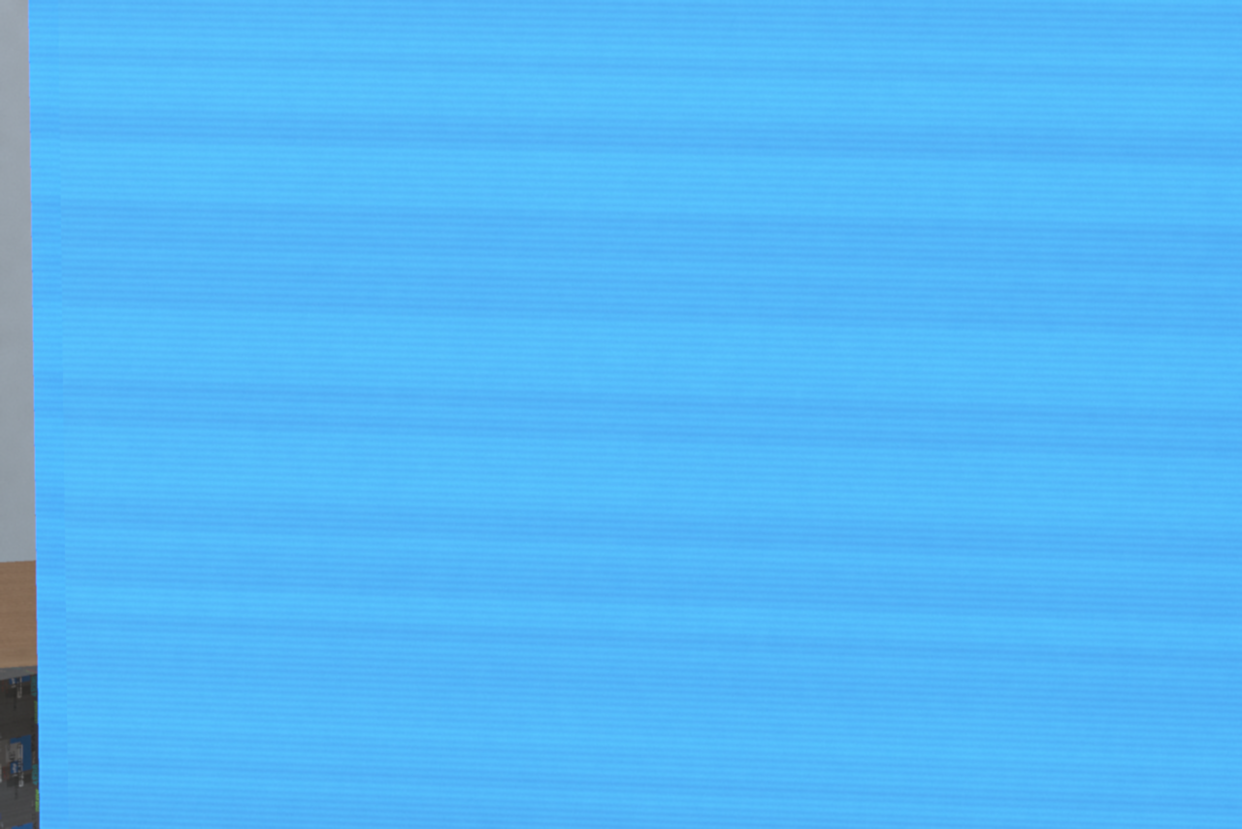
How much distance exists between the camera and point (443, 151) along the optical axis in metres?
0.201

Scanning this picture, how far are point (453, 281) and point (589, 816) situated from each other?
0.145ft

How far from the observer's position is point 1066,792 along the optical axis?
20.4 cm

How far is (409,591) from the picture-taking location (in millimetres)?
206

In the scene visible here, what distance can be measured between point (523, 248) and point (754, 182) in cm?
1.9

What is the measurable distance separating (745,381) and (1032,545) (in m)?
0.026

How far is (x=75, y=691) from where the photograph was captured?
0.209 meters

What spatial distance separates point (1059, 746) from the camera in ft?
0.668

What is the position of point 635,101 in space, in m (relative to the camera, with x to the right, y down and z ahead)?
(0.001, -0.024, 0.199)

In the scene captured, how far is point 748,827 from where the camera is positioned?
0.677ft

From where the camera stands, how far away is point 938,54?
19.7cm

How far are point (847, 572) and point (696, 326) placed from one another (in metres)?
0.023

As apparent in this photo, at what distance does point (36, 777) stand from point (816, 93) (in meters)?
1.813

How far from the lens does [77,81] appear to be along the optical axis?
0.202 metres

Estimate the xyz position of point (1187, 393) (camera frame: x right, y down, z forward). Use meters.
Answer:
(0.044, -0.002, 0.199)

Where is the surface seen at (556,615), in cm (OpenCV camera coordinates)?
(-0.5, 1.6, 20.5)

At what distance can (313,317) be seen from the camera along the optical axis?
0.203 metres

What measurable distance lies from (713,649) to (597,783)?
1.4cm
